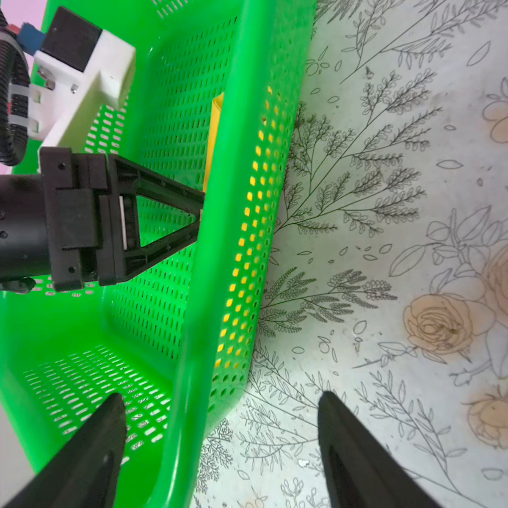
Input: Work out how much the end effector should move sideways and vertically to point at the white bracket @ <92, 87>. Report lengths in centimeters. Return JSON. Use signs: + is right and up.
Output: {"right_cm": -7.2, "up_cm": 9.1}
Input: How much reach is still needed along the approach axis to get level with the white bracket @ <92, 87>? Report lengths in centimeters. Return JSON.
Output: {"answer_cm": 12.4}
